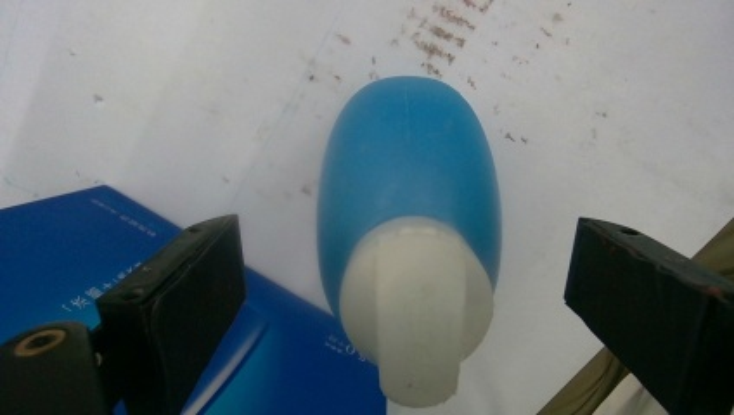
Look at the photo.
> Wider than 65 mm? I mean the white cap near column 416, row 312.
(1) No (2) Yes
1
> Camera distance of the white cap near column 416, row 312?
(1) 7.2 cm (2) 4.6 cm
1
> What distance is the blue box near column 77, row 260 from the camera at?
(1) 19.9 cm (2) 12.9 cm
1
